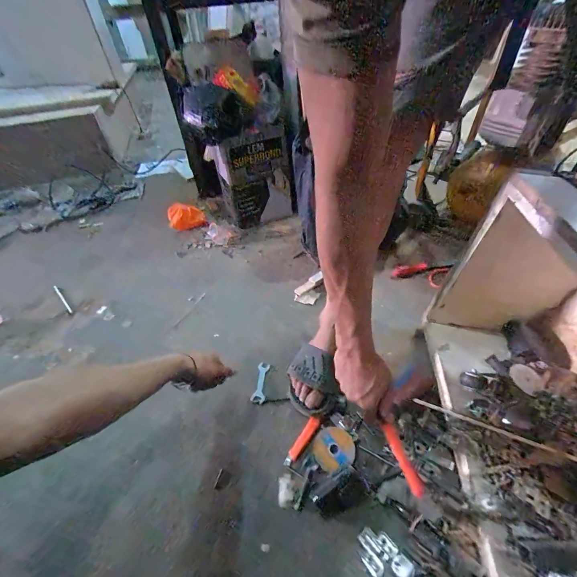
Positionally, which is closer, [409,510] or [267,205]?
[409,510]

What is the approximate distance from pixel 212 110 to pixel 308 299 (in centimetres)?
64.5

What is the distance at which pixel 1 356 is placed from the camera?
2.563 feet

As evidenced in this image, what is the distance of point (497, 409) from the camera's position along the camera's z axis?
0.526 meters

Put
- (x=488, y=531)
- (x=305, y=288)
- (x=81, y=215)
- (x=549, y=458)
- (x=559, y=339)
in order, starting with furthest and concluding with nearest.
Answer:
1. (x=81, y=215)
2. (x=305, y=288)
3. (x=559, y=339)
4. (x=549, y=458)
5. (x=488, y=531)

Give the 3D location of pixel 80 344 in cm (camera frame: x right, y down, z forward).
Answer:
(-56.0, 15.0, 80.9)

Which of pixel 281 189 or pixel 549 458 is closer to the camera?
pixel 549 458

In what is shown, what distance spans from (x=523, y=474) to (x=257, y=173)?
1058 mm

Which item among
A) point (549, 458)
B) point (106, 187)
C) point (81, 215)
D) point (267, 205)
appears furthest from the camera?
point (106, 187)

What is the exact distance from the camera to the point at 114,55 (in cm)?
200.7

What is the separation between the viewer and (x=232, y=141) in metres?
0.970

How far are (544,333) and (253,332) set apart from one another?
67.0 centimetres

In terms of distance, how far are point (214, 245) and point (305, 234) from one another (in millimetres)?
380

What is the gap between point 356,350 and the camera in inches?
17.18

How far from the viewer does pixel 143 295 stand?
979 mm

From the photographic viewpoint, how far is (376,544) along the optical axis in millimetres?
466

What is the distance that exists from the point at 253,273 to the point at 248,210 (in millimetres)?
276

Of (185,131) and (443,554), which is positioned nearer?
(443,554)

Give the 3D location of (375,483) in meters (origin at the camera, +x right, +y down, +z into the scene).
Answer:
(0.151, 0.339, 0.522)

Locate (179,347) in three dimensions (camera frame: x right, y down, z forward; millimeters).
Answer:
(-279, 151, 772)

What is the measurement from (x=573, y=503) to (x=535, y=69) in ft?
2.743

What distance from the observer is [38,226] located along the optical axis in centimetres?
131.6

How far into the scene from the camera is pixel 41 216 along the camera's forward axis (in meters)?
1.328
